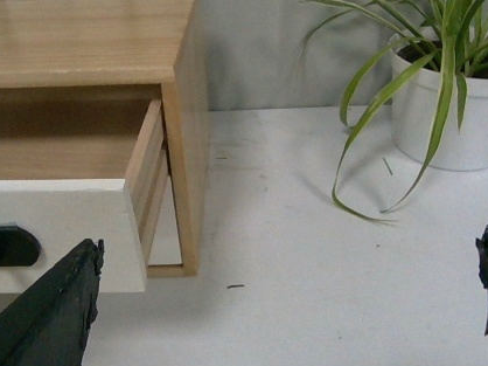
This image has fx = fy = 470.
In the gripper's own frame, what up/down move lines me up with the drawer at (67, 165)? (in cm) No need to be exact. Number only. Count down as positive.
13
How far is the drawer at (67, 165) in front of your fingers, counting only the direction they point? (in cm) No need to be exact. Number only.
23
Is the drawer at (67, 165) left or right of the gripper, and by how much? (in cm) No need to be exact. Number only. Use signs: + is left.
14
